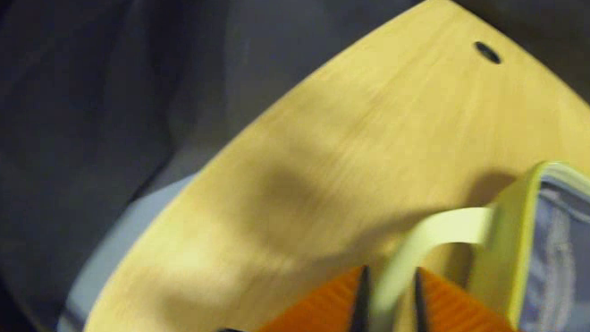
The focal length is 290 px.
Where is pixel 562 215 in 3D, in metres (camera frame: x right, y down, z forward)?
(0.231, 0.058, 0.168)

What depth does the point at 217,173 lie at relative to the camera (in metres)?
0.190

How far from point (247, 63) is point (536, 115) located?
1.807ft

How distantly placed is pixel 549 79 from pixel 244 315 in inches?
24.26

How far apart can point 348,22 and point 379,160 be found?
46.5cm

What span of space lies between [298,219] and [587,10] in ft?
1.916

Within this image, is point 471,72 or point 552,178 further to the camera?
point 471,72

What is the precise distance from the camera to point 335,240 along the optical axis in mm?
177

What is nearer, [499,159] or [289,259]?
[289,259]

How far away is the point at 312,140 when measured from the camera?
0.214 metres

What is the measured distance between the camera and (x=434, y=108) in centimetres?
25.4

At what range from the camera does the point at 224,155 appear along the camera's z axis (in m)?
0.198

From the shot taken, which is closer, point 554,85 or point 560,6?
point 560,6

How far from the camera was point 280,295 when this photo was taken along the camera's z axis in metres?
0.155

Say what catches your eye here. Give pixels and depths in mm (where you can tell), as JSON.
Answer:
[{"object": "suitcase", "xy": [586, 271]}, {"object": "table", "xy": [326, 180], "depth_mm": 199}, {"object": "handle", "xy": [398, 261]}]

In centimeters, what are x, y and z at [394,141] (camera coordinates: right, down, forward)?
(8.2, -2.3, 22.6)

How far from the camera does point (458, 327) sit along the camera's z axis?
0.246 ft

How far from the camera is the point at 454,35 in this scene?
34.5 cm
